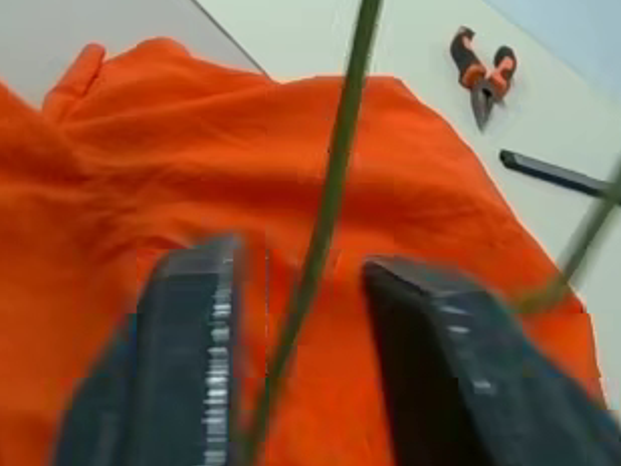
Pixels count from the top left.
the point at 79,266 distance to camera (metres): 0.280
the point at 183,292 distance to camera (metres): 0.076
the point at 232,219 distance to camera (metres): 0.323
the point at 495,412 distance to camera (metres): 0.067
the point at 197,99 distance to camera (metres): 0.355
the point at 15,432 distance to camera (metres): 0.219
